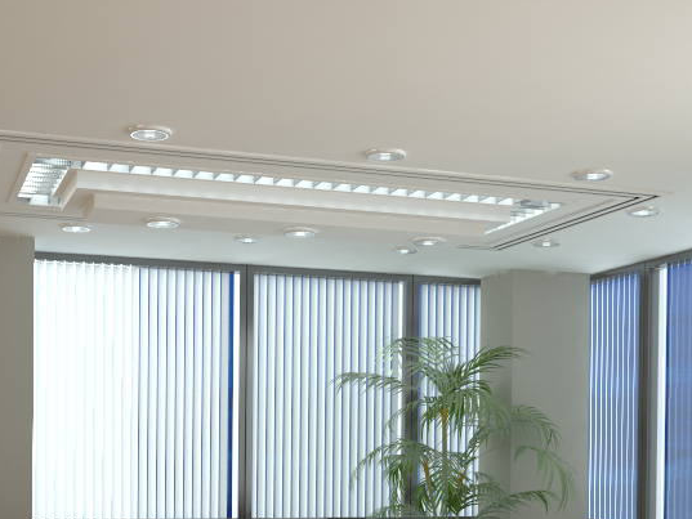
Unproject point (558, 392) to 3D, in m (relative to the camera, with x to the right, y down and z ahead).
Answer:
(1.93, 1.21, 10.46)

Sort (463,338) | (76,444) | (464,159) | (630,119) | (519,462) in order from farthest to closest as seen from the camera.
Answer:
(463,338) > (519,462) > (76,444) > (464,159) > (630,119)

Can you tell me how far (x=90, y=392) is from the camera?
964 cm

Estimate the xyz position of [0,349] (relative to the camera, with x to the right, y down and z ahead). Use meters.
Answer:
(-2.68, 0.68, 8.68)

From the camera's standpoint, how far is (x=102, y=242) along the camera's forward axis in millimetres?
9176

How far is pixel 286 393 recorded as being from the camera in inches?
405

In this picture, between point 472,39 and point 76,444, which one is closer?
point 472,39

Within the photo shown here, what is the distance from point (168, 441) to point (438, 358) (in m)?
2.73

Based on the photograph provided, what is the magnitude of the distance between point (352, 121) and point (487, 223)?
2267 mm

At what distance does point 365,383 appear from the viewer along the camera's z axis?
9.86 metres

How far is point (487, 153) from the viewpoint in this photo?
21.7 feet

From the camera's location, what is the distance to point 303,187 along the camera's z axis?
738 centimetres

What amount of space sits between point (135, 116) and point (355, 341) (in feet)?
16.8

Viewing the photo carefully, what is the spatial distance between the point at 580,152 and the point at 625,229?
2314 mm

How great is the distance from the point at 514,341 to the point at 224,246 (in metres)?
2.82

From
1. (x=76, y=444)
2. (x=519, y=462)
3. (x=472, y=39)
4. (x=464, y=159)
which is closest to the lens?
(x=472, y=39)

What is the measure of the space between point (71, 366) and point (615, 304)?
16.2 feet

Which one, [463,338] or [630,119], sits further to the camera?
[463,338]

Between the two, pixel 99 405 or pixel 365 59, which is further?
pixel 99 405

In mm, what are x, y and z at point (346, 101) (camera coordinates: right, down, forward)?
(-7, -738, 5647)

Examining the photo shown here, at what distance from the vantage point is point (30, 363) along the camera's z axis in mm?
8750

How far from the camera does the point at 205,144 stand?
637cm

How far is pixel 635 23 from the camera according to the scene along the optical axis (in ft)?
15.5
